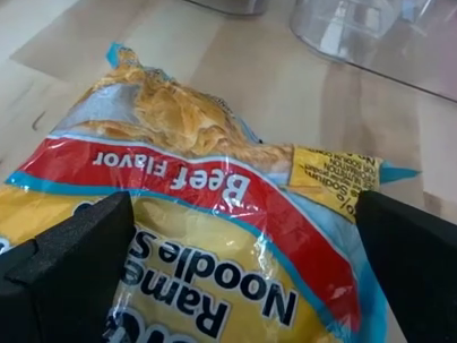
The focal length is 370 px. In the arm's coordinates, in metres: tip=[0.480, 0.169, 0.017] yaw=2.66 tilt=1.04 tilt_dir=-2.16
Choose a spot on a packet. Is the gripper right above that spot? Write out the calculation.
Packet: pixel (249, 271)
Spot straight below the gripper: (245, 206)
Offset right in the picture ~ 0.000 m
Offset up in the picture ~ -0.019 m
Picture right, in the arm's axes = (cos(yaw), sin(yaw)) = (cos(2.66), sin(2.66)) = (-0.886, 0.463)
Picture up, in the arm's axes = (-sin(yaw), cos(yaw)) = (-0.463, -0.886)
Move = offset right * picture right + offset up * picture up = 0.000 * (-0.886, 0.463) + (-0.019) * (-0.463, -0.886) = (0.009, 0.017) m
Target = tip + move = (0.480, 0.169) + (0.009, 0.017) = (0.489, 0.186) m
Distance to move = sqrt(0.009**2 + 0.017**2) = 0.019 m
Lined up (within 0.02 m)? 0.019 < 0.02, so yes
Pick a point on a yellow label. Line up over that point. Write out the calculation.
Yellow label: pixel (333, 174)
Spot straight below the gripper: (245, 206)
Offset right in the picture ~ 0.027 m
Offset up in the picture ~ 0.011 m
Picture right, in the arm's axes = (cos(yaw), sin(yaw)) = (cos(2.66), sin(2.66)) = (-0.886, 0.463)
Picture up, in the arm's axes = (-sin(yaw), cos(yaw)) = (-0.463, -0.886)
Move = offset right * picture right + offset up * picture up = 0.027 * (-0.886, 0.463) + 0.011 * (-0.463, -0.886) = (-0.029, 0.003) m
Target = tip + move = (0.480, 0.169) + (-0.029, 0.003) = (0.451, 0.172) m
Distance to move = sqrt((-0.029)**2 + 0.003**2) = 0.029 m
Lined up before moving (within 0.02 m)? 0.029 >= 0.02, so no
